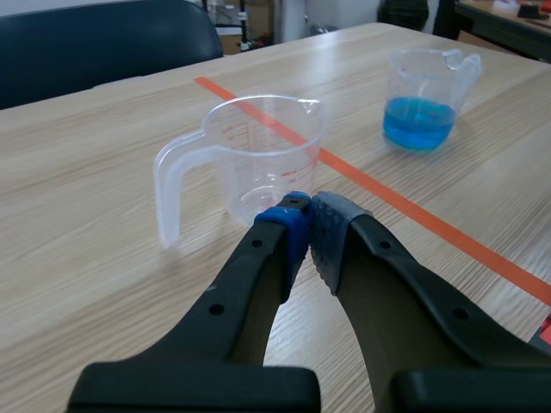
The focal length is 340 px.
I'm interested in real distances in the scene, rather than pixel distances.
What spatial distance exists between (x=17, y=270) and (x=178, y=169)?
15.4cm

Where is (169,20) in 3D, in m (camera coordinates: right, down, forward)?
(-0.215, -0.379, 0.659)

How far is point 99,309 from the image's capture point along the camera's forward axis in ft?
0.770

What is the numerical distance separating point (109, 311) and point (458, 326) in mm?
234

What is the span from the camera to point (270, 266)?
86 millimetres

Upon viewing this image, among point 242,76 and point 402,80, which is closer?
point 402,80

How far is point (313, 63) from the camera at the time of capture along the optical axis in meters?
0.613

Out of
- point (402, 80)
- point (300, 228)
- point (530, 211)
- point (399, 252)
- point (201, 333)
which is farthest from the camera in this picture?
point (402, 80)

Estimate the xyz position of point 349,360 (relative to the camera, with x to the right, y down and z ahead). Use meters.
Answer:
(0.045, 0.092, 0.210)

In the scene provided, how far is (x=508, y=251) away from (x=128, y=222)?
32.5 cm

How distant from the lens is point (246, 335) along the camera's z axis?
67 mm

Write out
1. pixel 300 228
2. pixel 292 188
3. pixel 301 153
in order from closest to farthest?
pixel 300 228 → pixel 301 153 → pixel 292 188

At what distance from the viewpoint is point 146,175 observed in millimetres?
354

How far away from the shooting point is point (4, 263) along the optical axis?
0.264m

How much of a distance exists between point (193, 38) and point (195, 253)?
1.879ft

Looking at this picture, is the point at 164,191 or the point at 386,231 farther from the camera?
the point at 164,191

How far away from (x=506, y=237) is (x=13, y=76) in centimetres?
72.4

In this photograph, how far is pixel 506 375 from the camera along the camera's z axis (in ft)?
0.145

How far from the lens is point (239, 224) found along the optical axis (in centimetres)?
29.9

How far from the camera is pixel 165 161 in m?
0.239

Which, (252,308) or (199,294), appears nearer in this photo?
(252,308)

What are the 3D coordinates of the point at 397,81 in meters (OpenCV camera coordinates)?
(0.126, -0.139, 0.356)

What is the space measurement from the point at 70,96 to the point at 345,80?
0.426m
